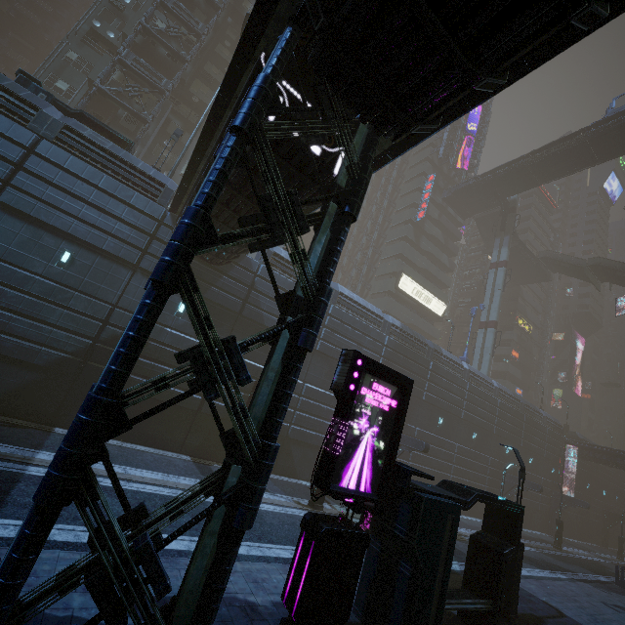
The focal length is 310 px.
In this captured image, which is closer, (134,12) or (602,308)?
(134,12)

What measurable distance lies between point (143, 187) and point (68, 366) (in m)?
9.94

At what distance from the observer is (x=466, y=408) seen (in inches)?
1204

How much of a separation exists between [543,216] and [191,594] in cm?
8331

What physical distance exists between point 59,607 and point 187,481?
26.9ft

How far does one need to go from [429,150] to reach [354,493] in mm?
54966

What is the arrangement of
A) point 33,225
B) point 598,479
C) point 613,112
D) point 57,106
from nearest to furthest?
point 33,225 → point 57,106 → point 613,112 → point 598,479

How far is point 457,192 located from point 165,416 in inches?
1925

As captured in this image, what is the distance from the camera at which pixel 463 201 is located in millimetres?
48500

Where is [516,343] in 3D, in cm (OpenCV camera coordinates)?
(3673, 555, 5638)

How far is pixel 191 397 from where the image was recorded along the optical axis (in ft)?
56.6

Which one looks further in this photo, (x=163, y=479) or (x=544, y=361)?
(x=544, y=361)

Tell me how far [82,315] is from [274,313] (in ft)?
33.2

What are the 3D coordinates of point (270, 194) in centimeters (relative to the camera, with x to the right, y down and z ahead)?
(-75, -212, 564)

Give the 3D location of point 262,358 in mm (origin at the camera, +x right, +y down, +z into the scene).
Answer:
(-3196, 2948, 19859)

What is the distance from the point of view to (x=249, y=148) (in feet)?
27.8

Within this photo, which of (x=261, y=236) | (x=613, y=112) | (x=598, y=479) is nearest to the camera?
(x=261, y=236)

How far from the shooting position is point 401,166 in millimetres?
54688

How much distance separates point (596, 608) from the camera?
15516mm

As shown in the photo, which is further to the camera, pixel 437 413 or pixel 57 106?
pixel 437 413

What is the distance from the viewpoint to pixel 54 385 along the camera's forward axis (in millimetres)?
14344

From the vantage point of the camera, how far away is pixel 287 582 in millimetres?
6742

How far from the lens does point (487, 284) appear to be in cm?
4297
